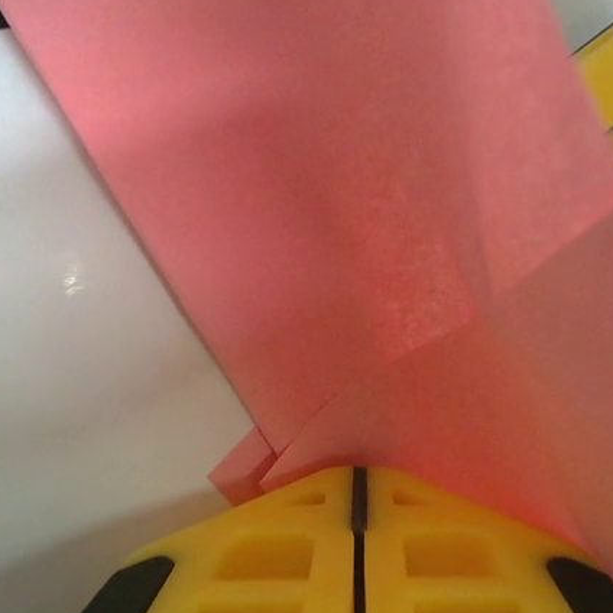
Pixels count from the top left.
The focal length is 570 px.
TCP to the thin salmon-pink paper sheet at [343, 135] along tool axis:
2.8 centimeters
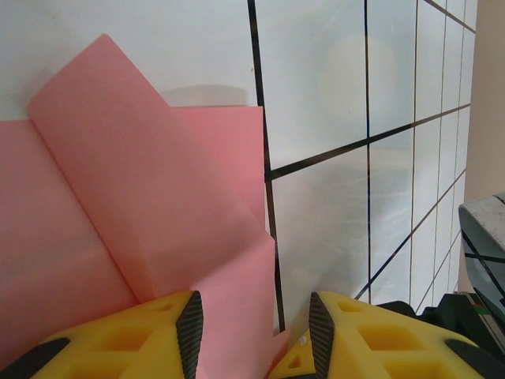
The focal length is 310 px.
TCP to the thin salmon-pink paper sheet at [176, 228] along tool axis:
0.8 centimeters
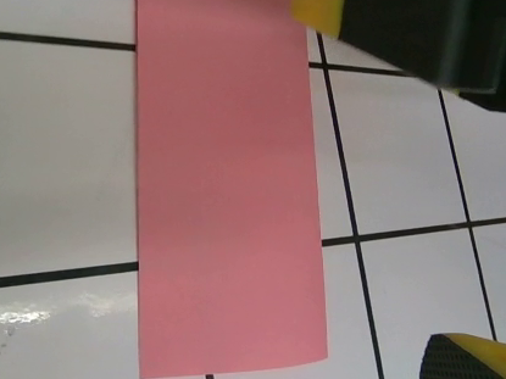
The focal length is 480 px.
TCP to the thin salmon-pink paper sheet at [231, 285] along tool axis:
10.8 centimeters
